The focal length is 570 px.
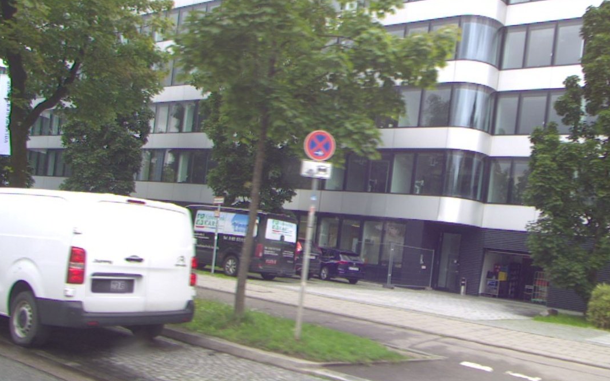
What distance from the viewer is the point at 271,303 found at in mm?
12292

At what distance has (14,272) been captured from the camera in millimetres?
7545

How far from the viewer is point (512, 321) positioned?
1362 centimetres

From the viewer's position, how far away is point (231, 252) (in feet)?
64.7

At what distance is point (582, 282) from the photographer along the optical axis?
17034 millimetres

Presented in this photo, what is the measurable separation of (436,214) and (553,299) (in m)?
6.68

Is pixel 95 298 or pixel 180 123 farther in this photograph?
pixel 180 123

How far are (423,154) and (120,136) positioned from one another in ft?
62.4

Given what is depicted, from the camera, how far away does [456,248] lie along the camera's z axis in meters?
30.9

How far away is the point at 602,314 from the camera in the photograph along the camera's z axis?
1529 centimetres

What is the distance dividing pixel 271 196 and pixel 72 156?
15060 millimetres

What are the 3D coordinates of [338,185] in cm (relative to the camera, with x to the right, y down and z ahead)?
(192, -29, 3252)

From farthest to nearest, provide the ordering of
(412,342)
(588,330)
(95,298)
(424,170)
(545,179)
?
(424,170)
(545,179)
(588,330)
(412,342)
(95,298)

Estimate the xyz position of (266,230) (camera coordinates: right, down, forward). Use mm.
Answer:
(-1209, 1287, 18929)

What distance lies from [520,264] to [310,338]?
25.3 meters

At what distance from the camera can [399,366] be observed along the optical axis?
753cm

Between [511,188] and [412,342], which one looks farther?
[511,188]

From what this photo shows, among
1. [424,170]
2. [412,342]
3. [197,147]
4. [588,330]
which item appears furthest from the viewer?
[197,147]

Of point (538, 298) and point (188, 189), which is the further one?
point (188, 189)

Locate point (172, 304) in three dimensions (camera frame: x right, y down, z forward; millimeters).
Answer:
(-1742, 1466, 7723)

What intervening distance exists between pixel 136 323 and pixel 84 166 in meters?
31.5

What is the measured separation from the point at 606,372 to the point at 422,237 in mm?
19492

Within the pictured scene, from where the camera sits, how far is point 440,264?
28233 millimetres
